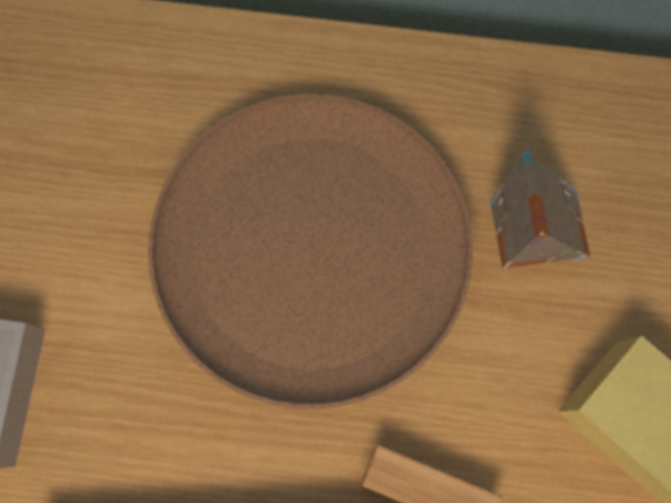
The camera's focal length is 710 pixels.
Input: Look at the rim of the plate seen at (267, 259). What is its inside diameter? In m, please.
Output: 0.187 meters
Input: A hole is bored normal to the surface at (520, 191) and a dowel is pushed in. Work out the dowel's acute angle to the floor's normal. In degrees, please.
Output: 90°
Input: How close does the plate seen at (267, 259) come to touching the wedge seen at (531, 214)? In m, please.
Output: 0.019 meters
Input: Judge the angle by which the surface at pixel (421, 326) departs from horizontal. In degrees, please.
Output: 23°
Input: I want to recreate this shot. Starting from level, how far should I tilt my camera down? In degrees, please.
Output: 76°
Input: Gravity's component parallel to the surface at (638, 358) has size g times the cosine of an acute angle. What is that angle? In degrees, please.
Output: 90°
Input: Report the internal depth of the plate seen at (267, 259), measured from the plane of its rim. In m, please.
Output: 0.014 meters
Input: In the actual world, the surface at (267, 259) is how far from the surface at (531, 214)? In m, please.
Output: 0.159 meters
